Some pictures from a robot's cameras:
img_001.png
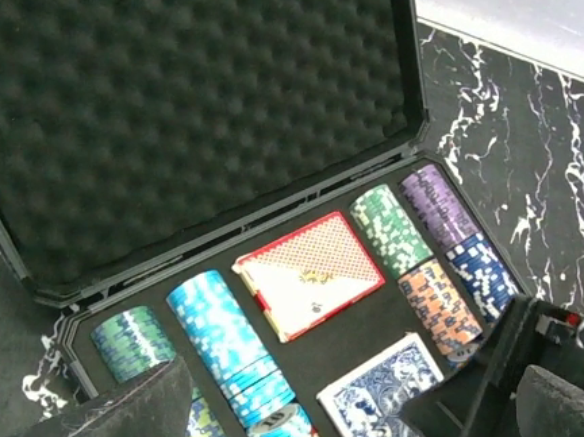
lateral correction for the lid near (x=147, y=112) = Left
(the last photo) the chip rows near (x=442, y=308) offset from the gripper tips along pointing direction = 19.7 cm
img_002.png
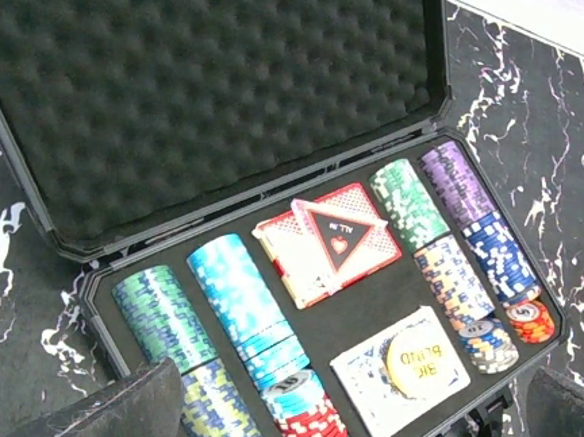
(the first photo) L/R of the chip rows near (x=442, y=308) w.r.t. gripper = Right
